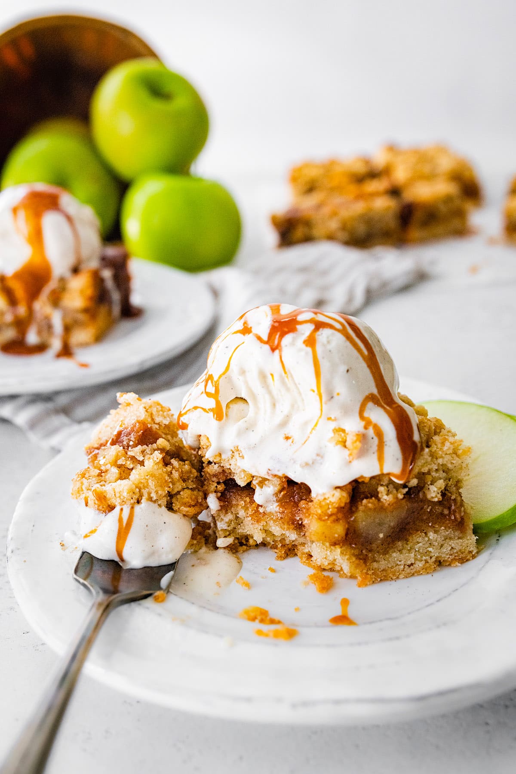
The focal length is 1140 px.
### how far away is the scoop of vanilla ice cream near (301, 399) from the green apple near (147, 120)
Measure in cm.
I get 34.1 cm.

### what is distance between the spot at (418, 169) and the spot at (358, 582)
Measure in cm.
They're about 48.7 cm apart.

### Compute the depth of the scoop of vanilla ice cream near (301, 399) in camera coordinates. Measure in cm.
It's roughly 31.7 cm from the lens.

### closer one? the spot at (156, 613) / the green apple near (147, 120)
The spot at (156, 613) is closer.

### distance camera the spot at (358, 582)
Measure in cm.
It's roughly 31.2 cm from the lens.

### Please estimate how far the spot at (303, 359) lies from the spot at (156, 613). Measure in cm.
7.9 cm

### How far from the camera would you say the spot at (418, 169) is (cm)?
About 75.1 cm.

